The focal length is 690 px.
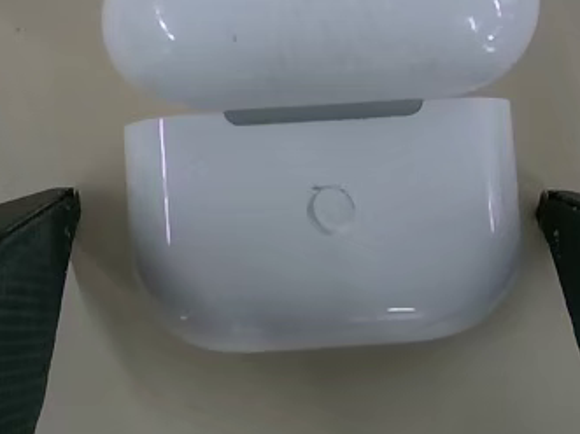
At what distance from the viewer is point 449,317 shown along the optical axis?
0.092 metres

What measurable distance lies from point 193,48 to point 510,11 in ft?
0.107

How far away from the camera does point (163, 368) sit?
100mm

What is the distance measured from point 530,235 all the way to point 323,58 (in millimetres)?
49

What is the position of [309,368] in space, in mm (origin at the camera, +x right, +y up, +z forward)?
(3, -21, 101)

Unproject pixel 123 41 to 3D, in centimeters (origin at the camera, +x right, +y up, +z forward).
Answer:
(-1.7, 1.8, 7.0)

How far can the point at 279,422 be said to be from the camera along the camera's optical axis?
10.0cm

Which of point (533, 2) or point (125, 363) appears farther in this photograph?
point (125, 363)

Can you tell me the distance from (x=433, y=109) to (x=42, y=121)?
54 mm

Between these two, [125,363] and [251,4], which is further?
[125,363]

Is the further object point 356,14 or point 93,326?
point 93,326

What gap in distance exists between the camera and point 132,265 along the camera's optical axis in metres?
0.100

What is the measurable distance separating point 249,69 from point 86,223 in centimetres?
4.2

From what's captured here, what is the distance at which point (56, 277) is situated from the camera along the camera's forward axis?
8.3 cm

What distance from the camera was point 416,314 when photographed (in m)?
0.091

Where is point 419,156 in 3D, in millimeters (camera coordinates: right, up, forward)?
(16, 8, 86)

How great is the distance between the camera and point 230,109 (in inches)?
3.06

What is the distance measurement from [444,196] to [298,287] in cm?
2.2

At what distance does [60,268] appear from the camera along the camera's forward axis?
0.276 ft

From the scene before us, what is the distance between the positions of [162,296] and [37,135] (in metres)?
0.030

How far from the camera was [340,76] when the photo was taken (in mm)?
71
